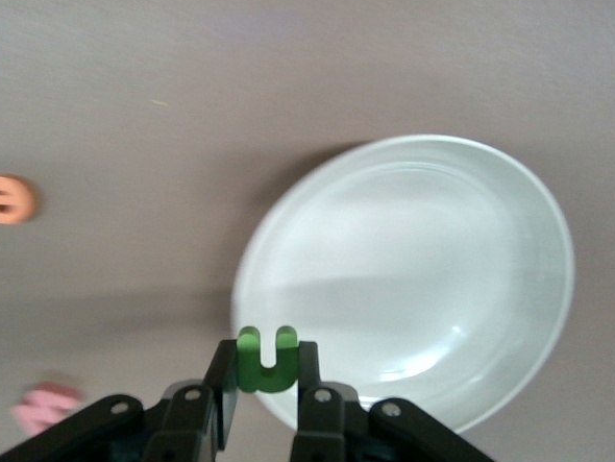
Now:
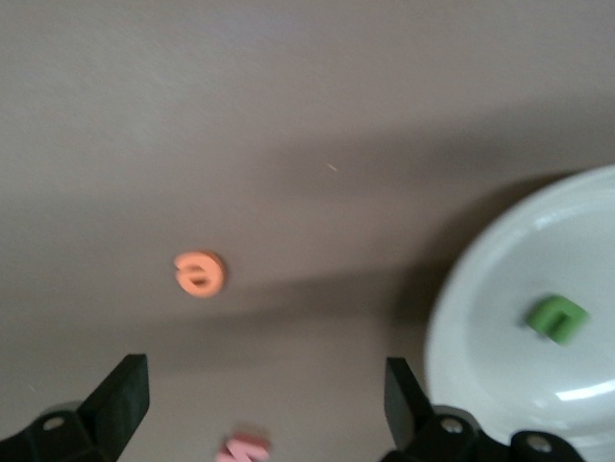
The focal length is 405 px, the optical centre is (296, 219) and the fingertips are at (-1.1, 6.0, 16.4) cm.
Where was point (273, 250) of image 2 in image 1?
[91, 184]
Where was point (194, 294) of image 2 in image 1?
out of view
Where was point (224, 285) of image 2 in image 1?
[33, 215]
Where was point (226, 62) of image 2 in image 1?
out of view
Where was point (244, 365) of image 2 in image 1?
[52, 306]
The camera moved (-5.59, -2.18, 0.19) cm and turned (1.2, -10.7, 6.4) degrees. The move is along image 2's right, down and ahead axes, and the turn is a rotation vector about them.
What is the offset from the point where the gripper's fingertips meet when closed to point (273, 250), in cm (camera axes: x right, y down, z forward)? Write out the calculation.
In image 1: (91, 184)
Lens distortion: small
Corrected for the turn = (91, 184) rotated by (-1.2, 10.7, -6.4) degrees = (177, 212)
Shift in x = 177 − 273 = -96 px
Pixels from centre = 177 − 296 = -119 px
Depth = (focal length × move right − pixels from centre × move ahead) / shift = (405 × (-5.59) − (-119) × 0.19) / (-96) = (-2263.95 − (-22.61)) / (-96) = -2241.34 / (-96) = 23.3 cm
Right of the camera = (x − centre x) × depth / focal length = (273 − 296) × 23.3 / 405 = -1.3 cm
Down from the camera = (y − centre y) × depth / focal length = (250 − 219) × 23.3 / 405 = 1.8 cm
From the fingertips = (right, down, depth) − fingertips = (-1.3, 1.8, 23.3) − (-1.1, 6.0, 16.4) = (-0.2, -4.2, 6.9) cm
Between the fingers? no
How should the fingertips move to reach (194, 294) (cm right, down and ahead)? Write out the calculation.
In image 1: out of view, so can't triangulate
Depth ≈ 22.9 cm
Right of the camera = (x − centre x) × depth / focal length = (194 − 296) × 22.9 / 405 = -5.8 cm
Down from the camera = (y − centre y) × depth / focal length = (294 − 219) × 22.9 / 405 = 4.2 cm
From the fingertips = (right, down, depth) − fingertips = (-5.8, 4.2, 22.9) − (-1.1, 6.0, 16.4) = (-4.7, -1.8, 6.5) cm
Between the fingers? no
